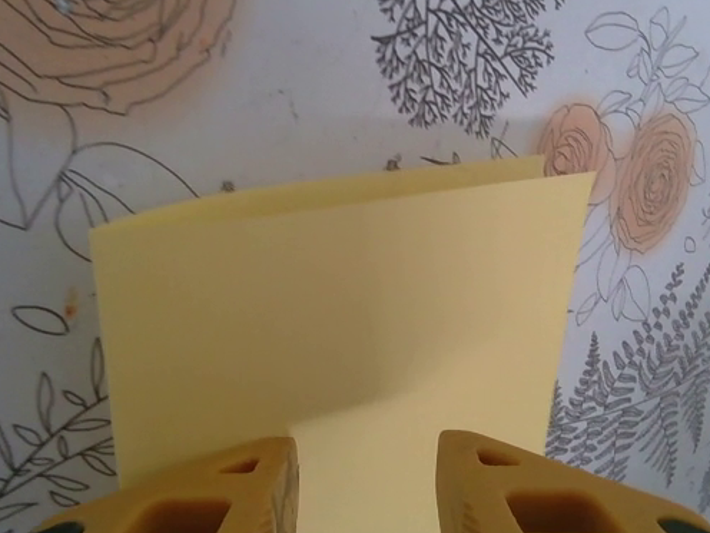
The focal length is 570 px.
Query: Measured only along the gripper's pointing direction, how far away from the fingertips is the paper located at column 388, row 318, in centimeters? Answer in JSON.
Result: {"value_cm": 2.1}
